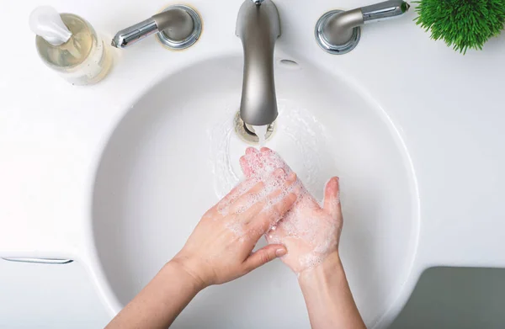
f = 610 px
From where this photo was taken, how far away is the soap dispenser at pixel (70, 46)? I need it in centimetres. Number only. 72.2
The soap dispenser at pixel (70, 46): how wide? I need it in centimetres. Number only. 6.9
